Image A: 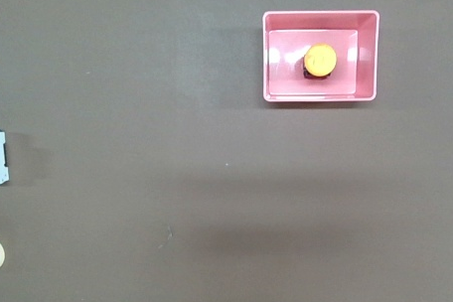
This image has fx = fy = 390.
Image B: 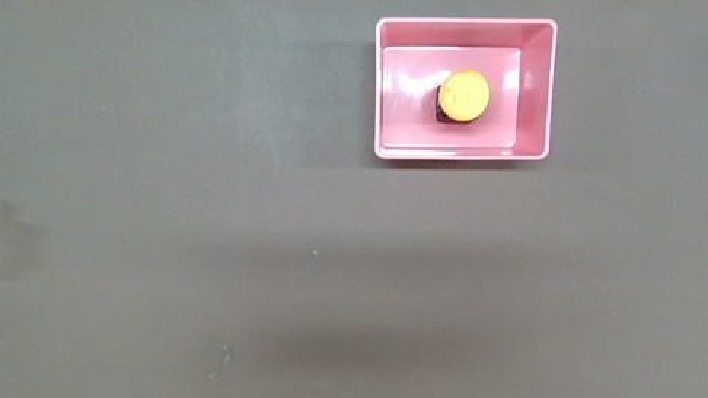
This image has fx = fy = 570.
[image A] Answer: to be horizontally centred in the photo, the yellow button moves left.
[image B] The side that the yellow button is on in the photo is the right.
